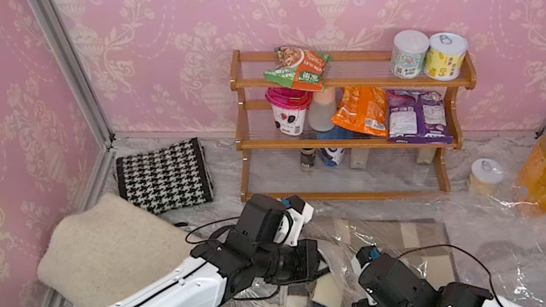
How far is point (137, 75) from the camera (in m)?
1.117
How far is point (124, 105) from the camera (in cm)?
118.8
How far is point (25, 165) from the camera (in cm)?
92.8
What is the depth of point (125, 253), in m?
0.949
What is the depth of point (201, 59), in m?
1.081
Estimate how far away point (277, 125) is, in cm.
101.5
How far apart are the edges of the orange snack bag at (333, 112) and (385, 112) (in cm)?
12.3
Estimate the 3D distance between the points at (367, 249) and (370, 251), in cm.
0.6
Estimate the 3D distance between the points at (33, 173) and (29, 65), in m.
0.219
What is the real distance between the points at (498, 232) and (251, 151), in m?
0.627
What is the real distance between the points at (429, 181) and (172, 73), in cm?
69.1
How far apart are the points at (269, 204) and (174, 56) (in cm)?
56.2
